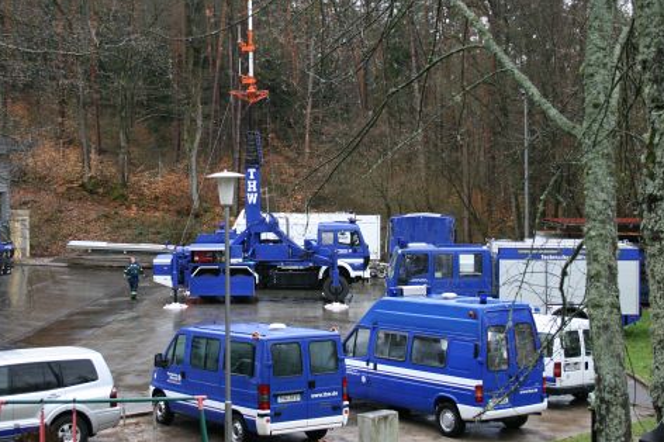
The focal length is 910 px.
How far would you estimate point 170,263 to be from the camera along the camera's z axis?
31.7 m

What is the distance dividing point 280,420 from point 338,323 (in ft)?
44.8

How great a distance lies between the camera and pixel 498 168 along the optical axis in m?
42.5

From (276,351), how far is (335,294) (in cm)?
1767

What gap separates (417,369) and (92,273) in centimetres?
2747

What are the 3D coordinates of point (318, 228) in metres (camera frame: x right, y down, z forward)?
(-0.54, 0.31, 36.46)

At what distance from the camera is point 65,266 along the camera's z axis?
42.6m

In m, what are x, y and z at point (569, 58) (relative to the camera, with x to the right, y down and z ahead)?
(5.36, -3.68, 20.73)

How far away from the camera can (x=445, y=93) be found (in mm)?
34660

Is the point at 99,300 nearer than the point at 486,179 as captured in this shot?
Yes

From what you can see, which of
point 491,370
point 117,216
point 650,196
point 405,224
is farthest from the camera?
point 117,216

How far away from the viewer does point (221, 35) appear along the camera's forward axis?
47.2 metres

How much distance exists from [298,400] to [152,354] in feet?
29.8

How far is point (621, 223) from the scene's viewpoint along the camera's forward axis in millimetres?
34384

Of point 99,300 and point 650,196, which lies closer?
point 650,196

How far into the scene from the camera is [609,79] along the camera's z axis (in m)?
8.33

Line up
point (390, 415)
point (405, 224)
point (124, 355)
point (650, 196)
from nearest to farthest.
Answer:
1. point (650, 196)
2. point (390, 415)
3. point (124, 355)
4. point (405, 224)

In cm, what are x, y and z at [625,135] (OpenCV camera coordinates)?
(249, -73, 783)

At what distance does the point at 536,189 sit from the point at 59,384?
93.4 feet

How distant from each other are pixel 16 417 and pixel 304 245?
2087cm

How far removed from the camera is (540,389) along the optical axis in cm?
1548

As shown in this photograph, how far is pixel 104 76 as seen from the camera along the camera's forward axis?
2052 inches

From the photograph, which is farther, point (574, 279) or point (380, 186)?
point (380, 186)
